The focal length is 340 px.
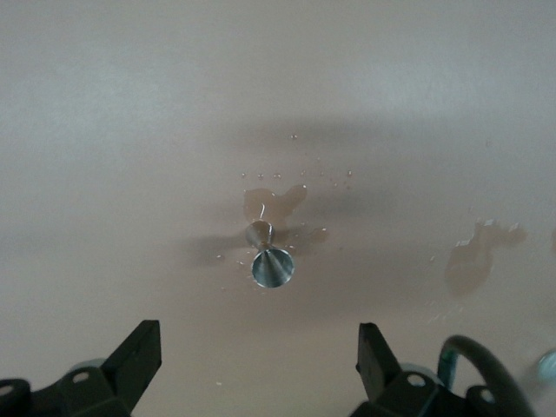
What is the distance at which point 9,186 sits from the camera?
411 mm

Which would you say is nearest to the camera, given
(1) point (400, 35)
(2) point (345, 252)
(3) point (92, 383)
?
(3) point (92, 383)

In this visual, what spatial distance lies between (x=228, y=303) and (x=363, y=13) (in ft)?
1.443

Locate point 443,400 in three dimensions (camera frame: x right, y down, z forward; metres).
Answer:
(0.050, 0.058, 0.102)

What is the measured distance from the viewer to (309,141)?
460 mm

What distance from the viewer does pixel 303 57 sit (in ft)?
1.411

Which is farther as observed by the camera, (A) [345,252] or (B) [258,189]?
(A) [345,252]

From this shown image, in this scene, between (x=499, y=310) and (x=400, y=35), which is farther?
(x=499, y=310)

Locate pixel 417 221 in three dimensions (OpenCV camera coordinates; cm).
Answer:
(21.3, 1.5, 52.3)

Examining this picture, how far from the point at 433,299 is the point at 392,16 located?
438mm

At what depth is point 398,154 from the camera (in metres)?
0.487

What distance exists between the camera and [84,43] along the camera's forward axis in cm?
38.5

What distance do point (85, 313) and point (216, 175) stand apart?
270mm

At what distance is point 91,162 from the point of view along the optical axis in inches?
16.53

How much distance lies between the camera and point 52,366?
0.482m

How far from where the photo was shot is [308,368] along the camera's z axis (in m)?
0.561

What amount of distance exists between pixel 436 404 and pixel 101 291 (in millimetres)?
475
